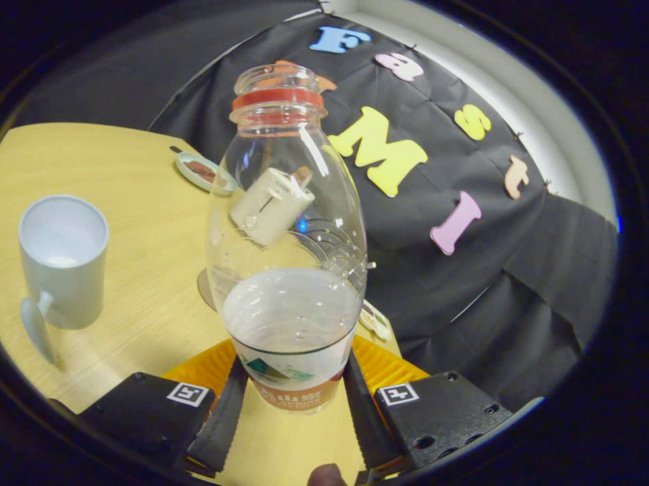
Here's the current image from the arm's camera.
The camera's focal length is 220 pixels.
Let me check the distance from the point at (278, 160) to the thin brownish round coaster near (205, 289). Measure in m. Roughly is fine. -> ~0.27 meters
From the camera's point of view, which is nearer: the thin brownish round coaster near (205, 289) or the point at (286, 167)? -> The point at (286, 167)
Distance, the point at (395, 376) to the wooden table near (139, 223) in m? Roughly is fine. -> ~0.40 meters
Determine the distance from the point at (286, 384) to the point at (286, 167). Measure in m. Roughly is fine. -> ~0.11 meters
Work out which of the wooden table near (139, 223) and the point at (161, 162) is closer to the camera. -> The wooden table near (139, 223)
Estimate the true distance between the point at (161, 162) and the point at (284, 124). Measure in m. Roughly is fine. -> ~0.64 meters
